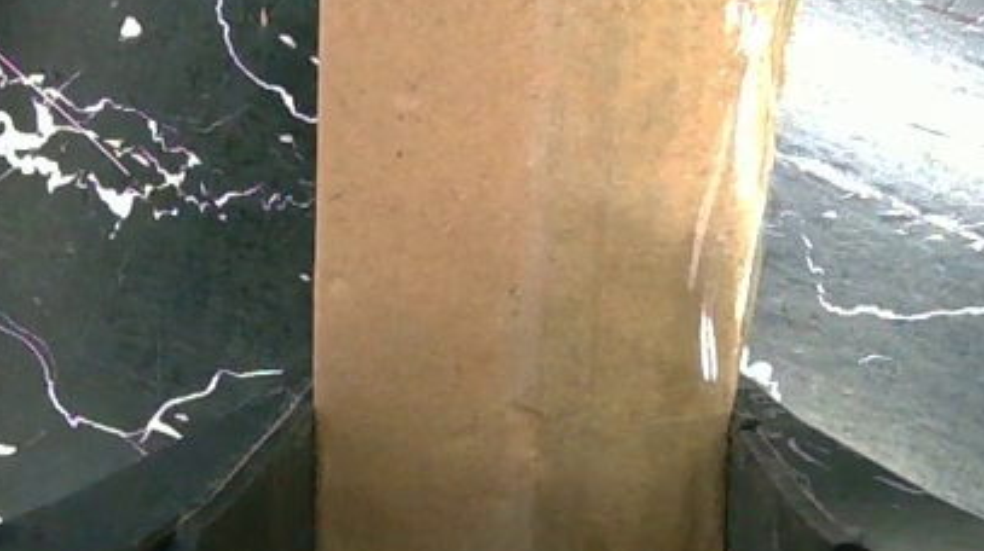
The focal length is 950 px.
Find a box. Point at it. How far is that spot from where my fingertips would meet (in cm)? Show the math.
Where the fingertips would meet: at (515, 370), depth ≈ 14.9 cm
Box: at (525, 213), depth ≈ 10.6 cm
Ahead = object depth − fingertip depth = 10.6 − 14.9 = -4.3 cm
Right of the fingertips ≈ 0.2 cm
Down from the fingertips ≈ -2.3 cm
Straight-line distance = √(ahead² + right² + down²) = √((-4.3)² + 0.2² + (-2.3)²) = 4.9 cm
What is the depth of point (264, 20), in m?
0.195
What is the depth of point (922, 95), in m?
0.190
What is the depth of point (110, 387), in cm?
21.2
